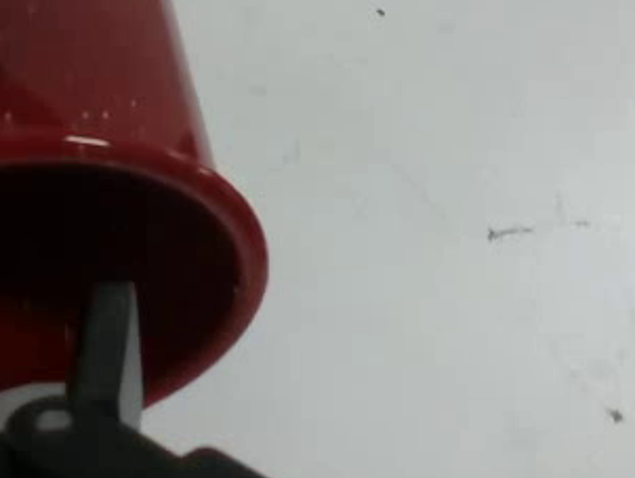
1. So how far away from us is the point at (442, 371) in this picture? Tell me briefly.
39.3 cm.
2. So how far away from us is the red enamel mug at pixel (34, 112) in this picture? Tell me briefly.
21.1 cm.
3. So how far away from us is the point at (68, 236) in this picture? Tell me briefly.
28.6 cm.
